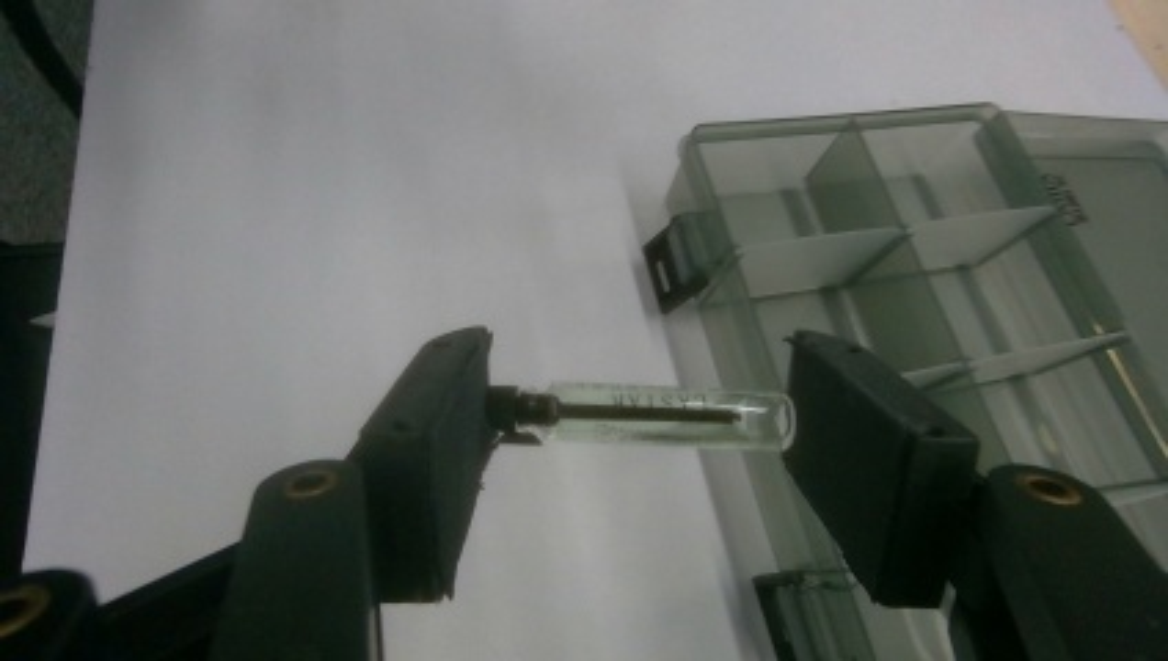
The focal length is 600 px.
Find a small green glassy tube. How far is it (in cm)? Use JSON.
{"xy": [582, 411], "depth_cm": 8.5}
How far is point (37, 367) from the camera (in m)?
0.251
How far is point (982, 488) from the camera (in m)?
0.065
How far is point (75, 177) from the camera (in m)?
0.209
